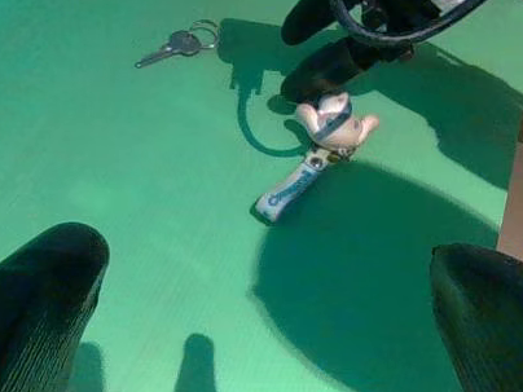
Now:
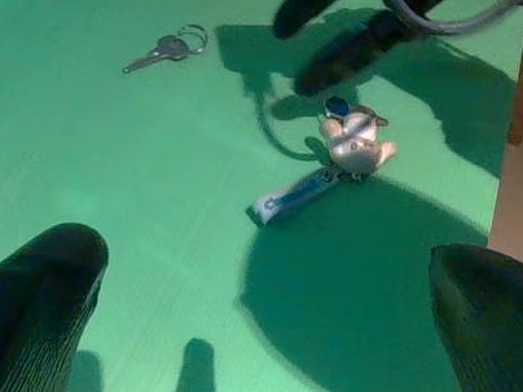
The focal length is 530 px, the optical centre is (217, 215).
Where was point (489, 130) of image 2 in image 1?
[500, 128]
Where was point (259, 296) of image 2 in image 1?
[269, 289]
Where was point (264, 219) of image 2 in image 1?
[271, 216]
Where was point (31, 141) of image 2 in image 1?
[44, 135]
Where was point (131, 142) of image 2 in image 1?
[142, 137]
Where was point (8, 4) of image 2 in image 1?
out of view
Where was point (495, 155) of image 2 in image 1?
[505, 154]
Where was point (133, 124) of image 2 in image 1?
[145, 119]
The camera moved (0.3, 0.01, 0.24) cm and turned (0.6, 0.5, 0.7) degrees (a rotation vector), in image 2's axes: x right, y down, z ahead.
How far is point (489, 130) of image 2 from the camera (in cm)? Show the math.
Same point in image 1: (500, 128)
Lens distortion: small
Without the rotation = (500, 128) rotated by (-0.6, -0.5, -0.7) degrees = (493, 131)
Parallax in x = 493 - 489 = 4 px, too small to triangulate
Depth: about 38.0 cm
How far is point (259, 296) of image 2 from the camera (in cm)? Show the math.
Same point in image 1: (269, 289)
Lens distortion: small
Without the rotation = (269, 289) rotated by (-0.6, -0.5, -0.7) degrees = (265, 294)
Parallax in x = 265 - 259 = 6 px, too small to triangulate
Depth: about 28.2 cm
